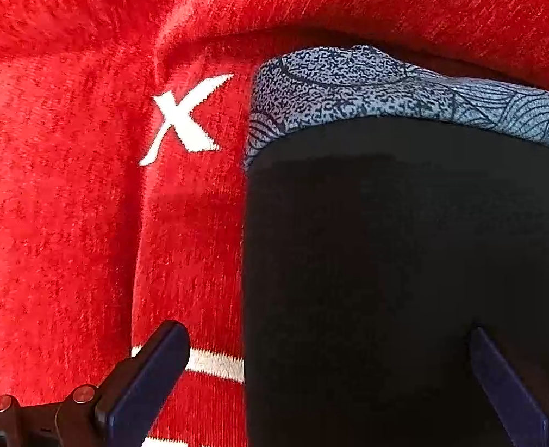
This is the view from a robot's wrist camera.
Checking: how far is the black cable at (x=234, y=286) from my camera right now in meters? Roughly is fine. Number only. No black cable in view
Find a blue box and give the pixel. Not visible
